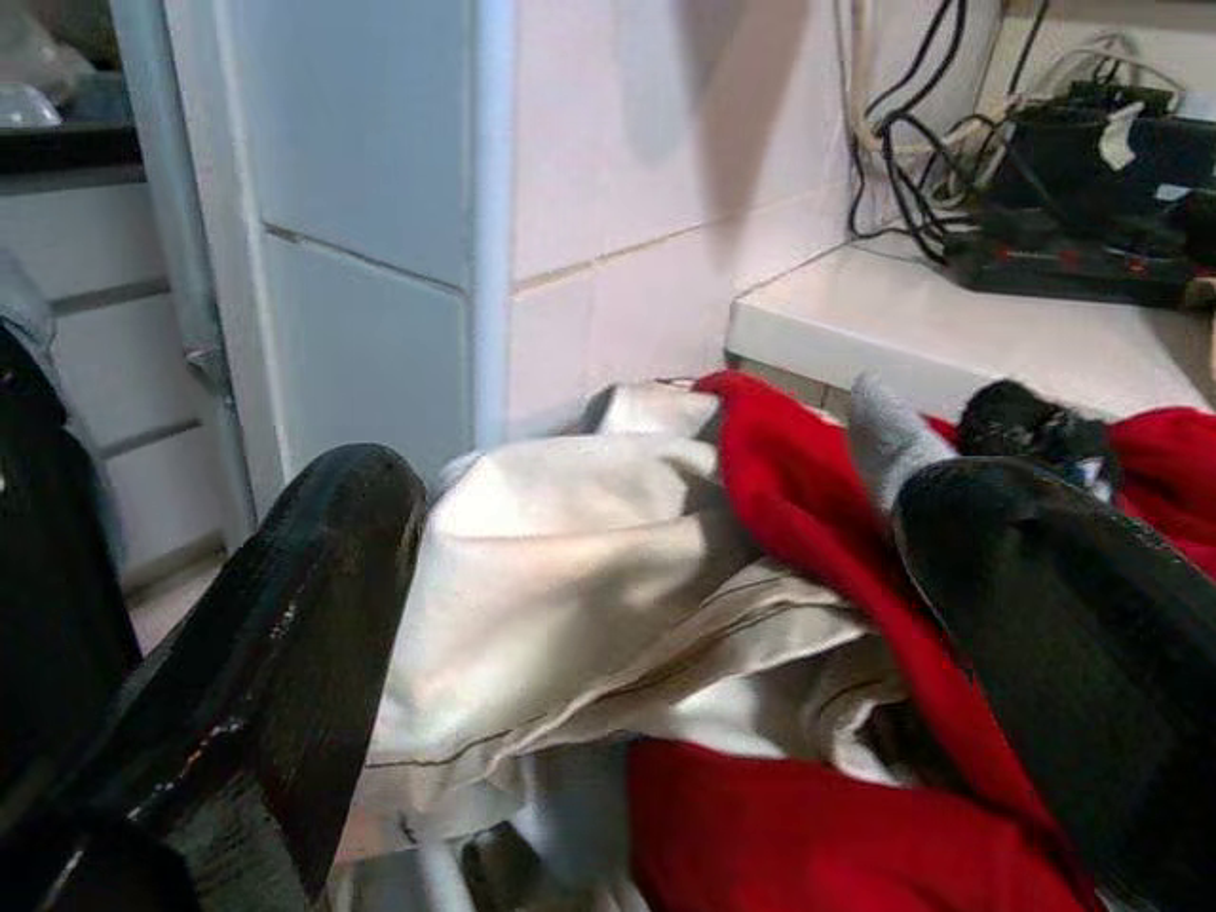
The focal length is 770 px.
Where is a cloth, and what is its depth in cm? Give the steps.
Pixel: (736, 835)
Edge pixels: (631, 826), (1017, 826)
Size in pixels = 1017 - 631 = 386 px
Actual size ≈ 7.7 cm
Distance = focal length * actual size / size in pixels = 770 * 7.7 / 386 = 15.4 cm
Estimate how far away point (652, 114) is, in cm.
29.5
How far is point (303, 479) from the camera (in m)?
0.085
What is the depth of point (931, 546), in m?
0.096
